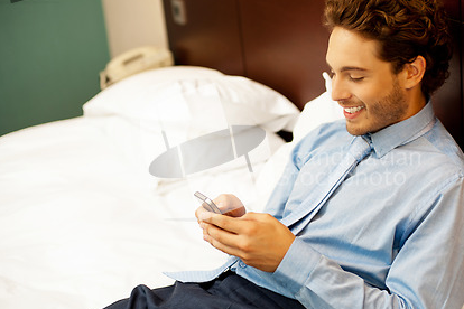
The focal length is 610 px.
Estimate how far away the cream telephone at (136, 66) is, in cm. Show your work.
Edges: (99, 76), (170, 51)
Real span across the view ≈ 34.0 cm
Span in pixels = √((170 − 99)² + (76 − 51)²) = 75 px
Depth = focal length × real span ÷ span in pixels = 610 × 34.0 ÷ 75 = 276.5 cm
